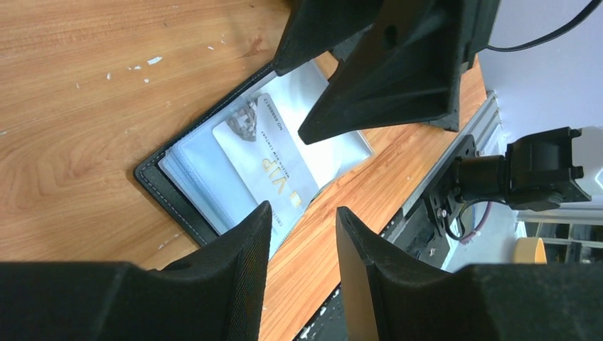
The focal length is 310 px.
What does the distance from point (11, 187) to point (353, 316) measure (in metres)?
0.149

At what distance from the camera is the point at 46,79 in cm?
13.9

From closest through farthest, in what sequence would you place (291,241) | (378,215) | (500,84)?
(291,241), (378,215), (500,84)

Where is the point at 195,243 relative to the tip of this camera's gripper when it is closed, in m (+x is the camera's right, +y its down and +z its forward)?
(-0.066, 0.023, 0.033)

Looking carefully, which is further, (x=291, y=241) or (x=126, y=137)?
(x=291, y=241)

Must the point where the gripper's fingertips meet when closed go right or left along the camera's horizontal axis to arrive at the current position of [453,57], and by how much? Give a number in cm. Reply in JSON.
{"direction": "right", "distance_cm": 6.1}

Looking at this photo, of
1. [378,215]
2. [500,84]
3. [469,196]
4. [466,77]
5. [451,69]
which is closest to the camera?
[451,69]

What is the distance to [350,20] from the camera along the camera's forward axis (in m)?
0.185

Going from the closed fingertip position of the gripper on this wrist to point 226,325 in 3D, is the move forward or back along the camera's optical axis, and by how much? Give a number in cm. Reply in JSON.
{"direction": "back", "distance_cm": 8.6}

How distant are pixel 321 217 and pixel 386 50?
0.164 m

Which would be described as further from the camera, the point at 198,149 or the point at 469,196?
the point at 469,196

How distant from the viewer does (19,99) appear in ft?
0.433

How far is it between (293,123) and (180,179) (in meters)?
0.095

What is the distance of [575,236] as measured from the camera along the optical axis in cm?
388.5

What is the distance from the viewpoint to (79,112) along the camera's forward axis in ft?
0.481

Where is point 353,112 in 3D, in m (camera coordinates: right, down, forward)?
(0.024, -0.032, 0.159)

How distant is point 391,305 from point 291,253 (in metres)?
0.186

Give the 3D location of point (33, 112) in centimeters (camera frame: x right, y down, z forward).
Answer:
(-12.2, -2.7, 13.5)

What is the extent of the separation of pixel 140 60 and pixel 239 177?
0.085 meters

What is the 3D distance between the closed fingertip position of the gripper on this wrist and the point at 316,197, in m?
0.106

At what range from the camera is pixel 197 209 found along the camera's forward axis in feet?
0.582

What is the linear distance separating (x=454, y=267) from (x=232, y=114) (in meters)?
0.400

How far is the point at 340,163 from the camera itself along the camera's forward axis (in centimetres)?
25.0

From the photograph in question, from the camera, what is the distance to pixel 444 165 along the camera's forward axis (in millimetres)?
435

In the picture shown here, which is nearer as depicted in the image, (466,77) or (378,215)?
(378,215)

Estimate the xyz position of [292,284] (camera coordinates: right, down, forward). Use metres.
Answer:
(-0.011, 0.084, 0.233)

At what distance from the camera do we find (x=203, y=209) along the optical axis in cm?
17.5
